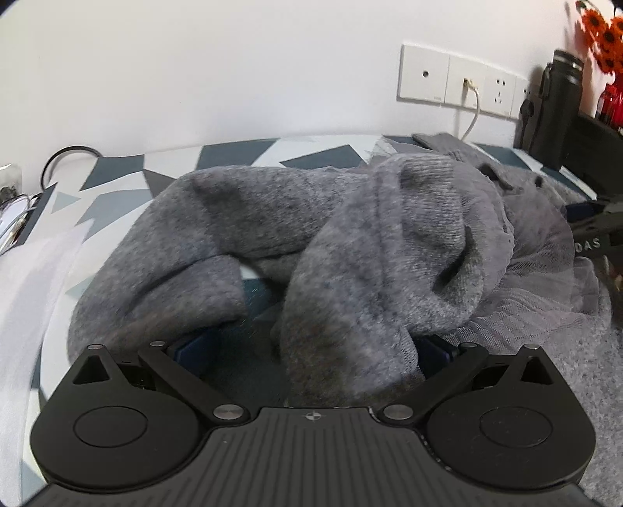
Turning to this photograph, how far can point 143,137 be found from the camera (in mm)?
376

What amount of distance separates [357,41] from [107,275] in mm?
429

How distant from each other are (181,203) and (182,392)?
0.097m

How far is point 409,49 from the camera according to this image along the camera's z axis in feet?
1.141

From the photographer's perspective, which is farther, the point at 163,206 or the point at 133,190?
the point at 133,190

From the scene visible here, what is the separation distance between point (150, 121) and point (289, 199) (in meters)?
0.378

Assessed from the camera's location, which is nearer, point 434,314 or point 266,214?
point 434,314

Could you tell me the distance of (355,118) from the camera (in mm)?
422

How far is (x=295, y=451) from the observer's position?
4.8 centimetres

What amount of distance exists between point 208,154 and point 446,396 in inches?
15.33

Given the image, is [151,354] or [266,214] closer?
[151,354]

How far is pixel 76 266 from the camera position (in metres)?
0.196

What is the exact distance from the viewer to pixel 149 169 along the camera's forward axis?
1.093 ft

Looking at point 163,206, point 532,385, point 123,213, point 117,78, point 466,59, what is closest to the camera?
point 532,385

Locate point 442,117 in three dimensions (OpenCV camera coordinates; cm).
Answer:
(22.9, -24.5, 43.4)

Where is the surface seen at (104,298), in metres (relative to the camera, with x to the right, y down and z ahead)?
(-0.102, 0.021, 0.113)

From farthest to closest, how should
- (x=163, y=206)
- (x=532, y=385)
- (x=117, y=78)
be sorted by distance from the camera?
(x=117, y=78) → (x=163, y=206) → (x=532, y=385)

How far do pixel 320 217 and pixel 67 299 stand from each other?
21.1cm

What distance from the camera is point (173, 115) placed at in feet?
1.202

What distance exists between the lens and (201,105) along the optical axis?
0.368 metres

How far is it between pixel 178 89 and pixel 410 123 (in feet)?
1.239

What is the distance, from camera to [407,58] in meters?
0.359

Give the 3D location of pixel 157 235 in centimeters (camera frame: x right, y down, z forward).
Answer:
(-7.8, -1.0, 13.0)
